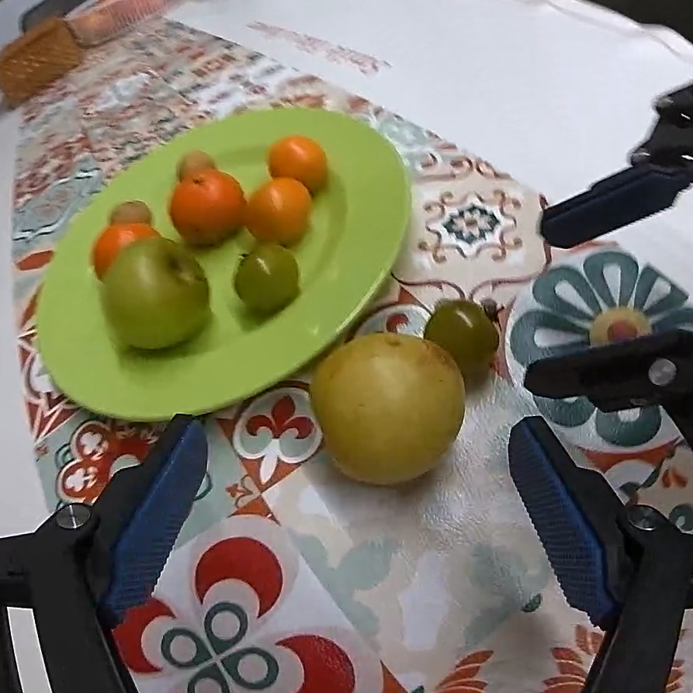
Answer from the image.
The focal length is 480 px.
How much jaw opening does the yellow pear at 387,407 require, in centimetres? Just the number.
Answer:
4.5
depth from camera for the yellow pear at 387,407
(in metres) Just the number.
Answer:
0.131
